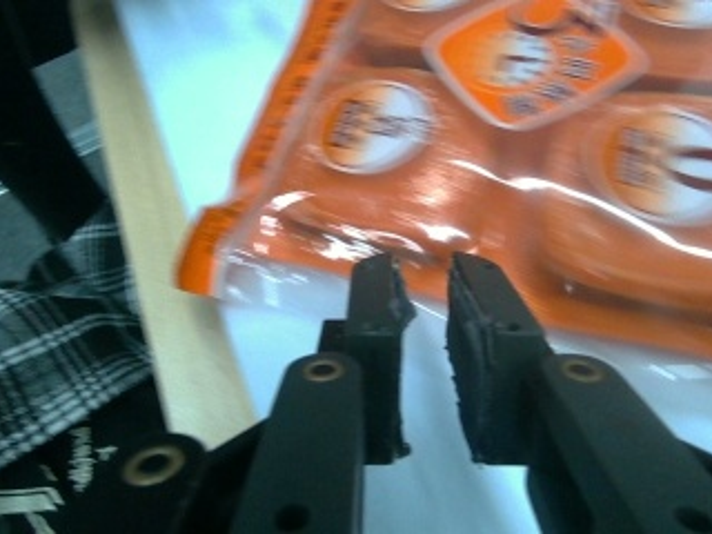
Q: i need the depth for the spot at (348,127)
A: 15.3 cm
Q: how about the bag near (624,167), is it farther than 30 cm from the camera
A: no
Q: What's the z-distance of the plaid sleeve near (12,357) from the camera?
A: 22.0 cm
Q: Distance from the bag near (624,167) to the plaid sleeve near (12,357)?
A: 25.2 cm
